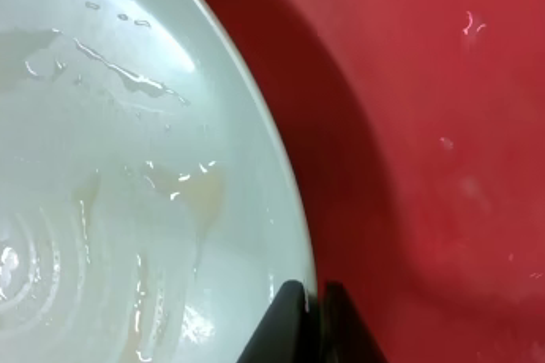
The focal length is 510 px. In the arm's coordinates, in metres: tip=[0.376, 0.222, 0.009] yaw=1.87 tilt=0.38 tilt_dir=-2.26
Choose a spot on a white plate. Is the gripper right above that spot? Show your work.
White plate: at (59, 228)
Where the gripper would land: (326, 275)
Gap right in the picture ≈ -0.063 m
Gap up in the picture ≈ 0.005 m
Picture right, in the arm's axes = (cos(yaw), sin(yaw)) = (cos(1.87), sin(1.87)) = (-0.295, 0.956)
Picture up, in the arm's axes = (-sin(yaw), cos(yaw)) = (-0.956, -0.295)
Move = gap right · picture right + gap up · picture up = -0.063 · (-0.295, 0.956) + 0.005 · (-0.956, -0.295) = (0.014, -0.062) m
New position = tip + move = (0.376, 0.222) + (0.014, -0.062) = (0.390, 0.160) m
Distance to move = √(0.014² + (-0.062)²) = 0.064 m
Lined up (within 0.02 m)? 0.064 ≥ 0.02, so no
